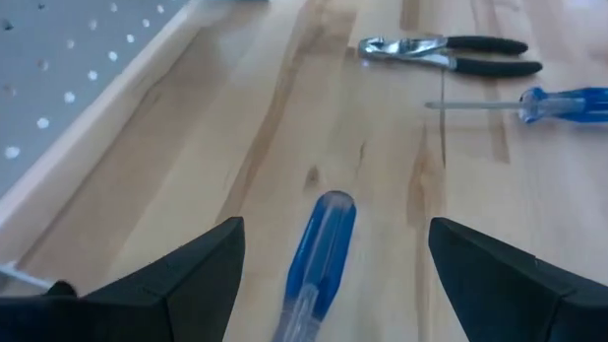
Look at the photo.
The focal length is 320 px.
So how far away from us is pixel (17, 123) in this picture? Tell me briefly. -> Along the camera's viewing axis, pixel (17, 123) is 19.0 cm out.
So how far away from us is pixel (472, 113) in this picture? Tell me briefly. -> Along the camera's viewing axis, pixel (472, 113) is 23.9 cm out.
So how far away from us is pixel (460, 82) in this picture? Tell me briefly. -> Along the camera's viewing axis, pixel (460, 82) is 26.2 cm out.
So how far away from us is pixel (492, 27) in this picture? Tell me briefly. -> Along the camera's viewing axis, pixel (492, 27) is 31.5 cm out.
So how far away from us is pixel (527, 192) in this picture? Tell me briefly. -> Along the camera's viewing axis, pixel (527, 192) is 19.5 cm out.
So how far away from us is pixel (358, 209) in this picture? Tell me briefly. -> Along the camera's viewing axis, pixel (358, 209) is 18.9 cm out.
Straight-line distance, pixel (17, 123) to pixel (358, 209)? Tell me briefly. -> distance from pixel (17, 123) to pixel (358, 209) is roughly 20.7 cm
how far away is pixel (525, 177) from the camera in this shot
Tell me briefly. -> The estimated depth of pixel (525, 177) from the camera is 20.2 cm.
